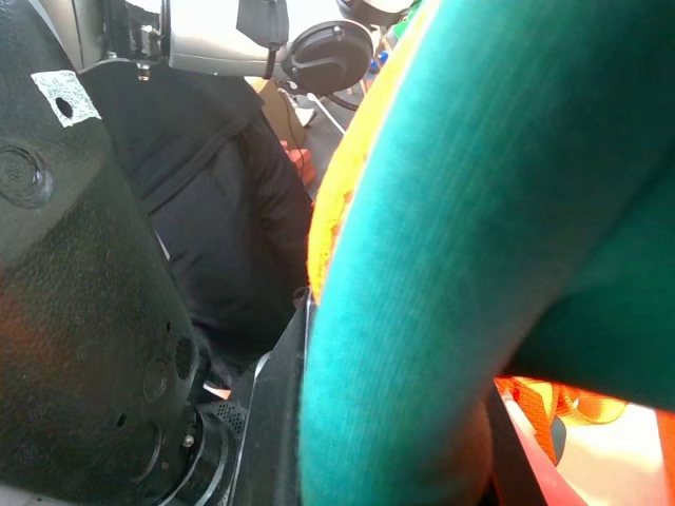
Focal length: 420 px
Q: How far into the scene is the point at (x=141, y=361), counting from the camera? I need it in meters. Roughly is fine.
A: 0.18 meters.
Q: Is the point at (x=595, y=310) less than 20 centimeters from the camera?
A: Yep.
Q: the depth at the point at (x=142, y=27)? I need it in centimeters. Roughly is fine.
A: 26 centimeters.
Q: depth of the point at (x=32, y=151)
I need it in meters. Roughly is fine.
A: 0.14 meters.
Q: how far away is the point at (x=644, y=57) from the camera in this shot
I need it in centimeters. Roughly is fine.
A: 5 centimeters.
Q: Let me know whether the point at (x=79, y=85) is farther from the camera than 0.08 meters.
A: Yep.
